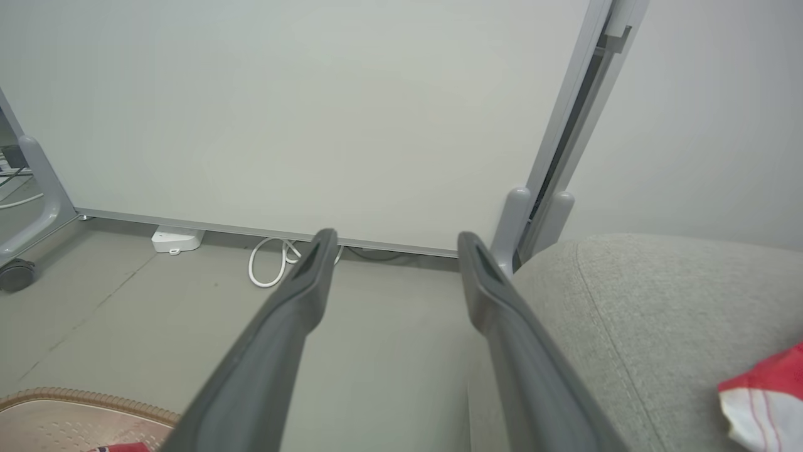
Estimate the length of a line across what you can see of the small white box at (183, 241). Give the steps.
True span: about 10.0 cm
Edges: (152, 238), (200, 244)
Apparent span = sqrt((200 - 152)^2 + (244 - 238)^2) = 48 px
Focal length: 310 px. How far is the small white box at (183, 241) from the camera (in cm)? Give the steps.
Depth = focal length * true span / apparent span = 310 * 10.0 / 48 = 64.6 cm
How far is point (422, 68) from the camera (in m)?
0.45
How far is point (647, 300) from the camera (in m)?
0.20
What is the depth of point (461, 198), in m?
0.57
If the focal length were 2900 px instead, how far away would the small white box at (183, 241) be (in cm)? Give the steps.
Depth = focal length * true span / apparent span = 2900 * 10.0 / 48 = 604.2 cm
